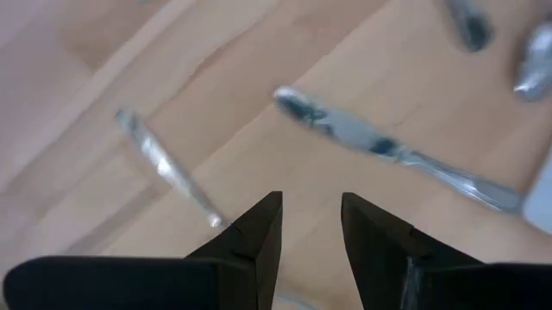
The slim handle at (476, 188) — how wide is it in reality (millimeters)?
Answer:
Something like 16 mm.
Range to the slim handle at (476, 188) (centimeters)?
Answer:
The camera is 22.2 cm from the slim handle at (476, 188).
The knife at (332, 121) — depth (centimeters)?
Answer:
The knife at (332, 121) sits about 20.5 cm away.
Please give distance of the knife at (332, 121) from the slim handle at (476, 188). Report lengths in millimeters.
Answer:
About 131 mm, straight-line.
